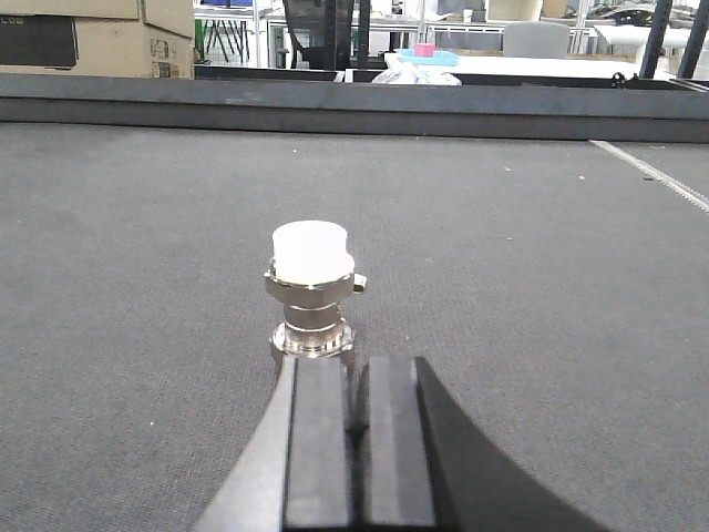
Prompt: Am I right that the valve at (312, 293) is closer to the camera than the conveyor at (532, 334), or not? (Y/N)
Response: Y

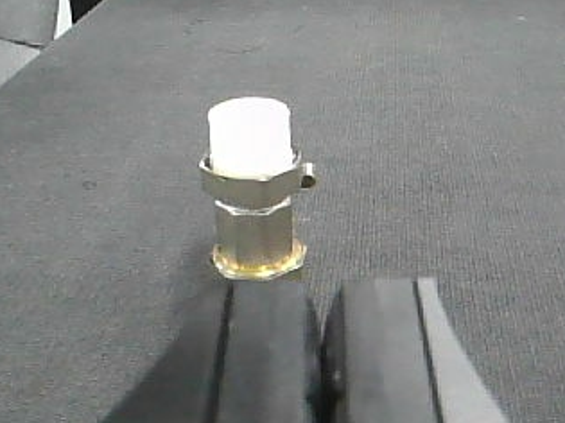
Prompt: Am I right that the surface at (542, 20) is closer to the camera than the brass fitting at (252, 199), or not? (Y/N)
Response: N

